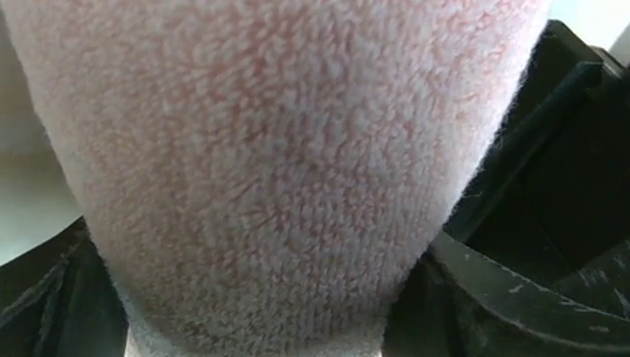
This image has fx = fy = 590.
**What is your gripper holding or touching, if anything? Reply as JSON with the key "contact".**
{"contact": "pale pink terry cloth"}

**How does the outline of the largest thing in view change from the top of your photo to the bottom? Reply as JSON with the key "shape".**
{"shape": "tapers, narrower at the bottom"}

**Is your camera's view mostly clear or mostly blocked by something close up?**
mostly blocked

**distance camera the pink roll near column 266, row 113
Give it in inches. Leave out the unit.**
2.6

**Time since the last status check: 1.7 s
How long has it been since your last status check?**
It has been 1.7 s since the last status check.

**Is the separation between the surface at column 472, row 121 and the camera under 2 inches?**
no

